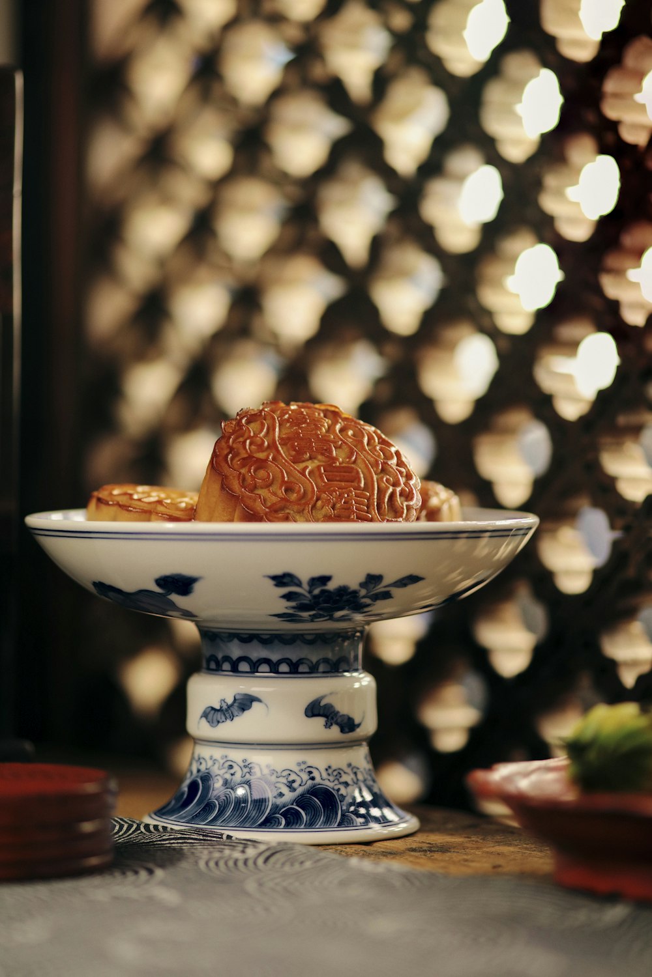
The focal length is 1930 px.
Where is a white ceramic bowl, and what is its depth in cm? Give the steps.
Location: (283, 568)
Edge pixels: (57, 564), (510, 560)
Apparent span = √((510 − 57)² + (564 − 560)²) = 453 px
Actual span ≈ 16.1 cm
Distance from the camera = focal length × actual span ÷ apparent span = 1930 × 16.1 ÷ 453 = 68.6 cm
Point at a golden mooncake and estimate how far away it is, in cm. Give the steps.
Location: (306, 469)
Edge pixels: (208, 463), (417, 479)
Apparent span = √((417 − 208)² + (479 − 463)²) = 210 px
Actual span ≈ 7.7 cm
Distance from the camera = focal length × actual span ÷ apparent span = 1930 × 7.7 ÷ 210 = 70.8 cm
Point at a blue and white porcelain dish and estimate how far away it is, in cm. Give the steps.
Location: (283, 650)
Edge pixels: (37, 540), (479, 587)
Apparent span = √((479 − 37)² + (587 − 540)²) = 444 px
Actual span ≈ 16.4 cm
Distance from the camera = focal length × actual span ÷ apparent span = 1930 × 16.4 ÷ 444 = 71.3 cm
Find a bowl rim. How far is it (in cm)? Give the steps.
Location: (271, 531)
Edge pixels: (29, 527), (536, 523)
Apparent span = √((536 − 29)² + (527 − 523)²) = 507 px
Actual span ≈ 17.8 cm
Distance from the camera = focal length × actual span ÷ apparent span = 1930 × 17.8 ÷ 507 = 67.8 cm
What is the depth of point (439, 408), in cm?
87.3
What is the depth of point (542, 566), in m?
0.83
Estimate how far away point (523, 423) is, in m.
0.84
